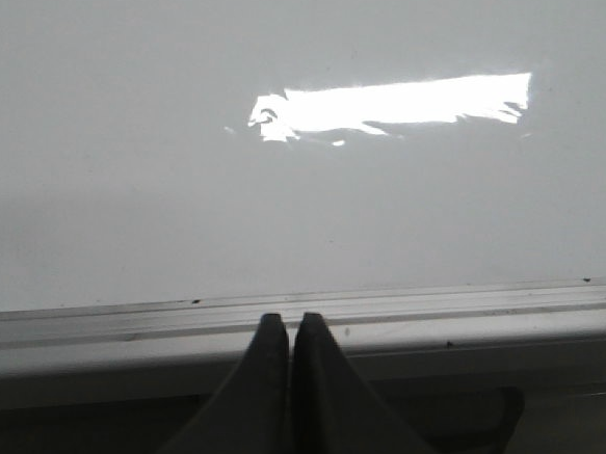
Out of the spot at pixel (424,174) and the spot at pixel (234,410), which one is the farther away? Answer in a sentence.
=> The spot at pixel (424,174) sits farther back.
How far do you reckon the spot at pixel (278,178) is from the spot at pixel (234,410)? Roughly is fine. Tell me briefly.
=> Straight line: 132 millimeters.
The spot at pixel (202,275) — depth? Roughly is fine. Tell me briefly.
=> Close to 183 millimeters.
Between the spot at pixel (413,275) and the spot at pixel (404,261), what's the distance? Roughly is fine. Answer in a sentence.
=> The distance is about 6 millimeters.
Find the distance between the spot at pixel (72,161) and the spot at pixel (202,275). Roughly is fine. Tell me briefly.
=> About 69 millimeters apart.
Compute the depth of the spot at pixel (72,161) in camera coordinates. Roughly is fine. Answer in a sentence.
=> The spot at pixel (72,161) sits about 195 millimeters away.
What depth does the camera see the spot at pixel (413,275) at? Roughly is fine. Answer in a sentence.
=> It's roughly 194 millimeters from the lens.
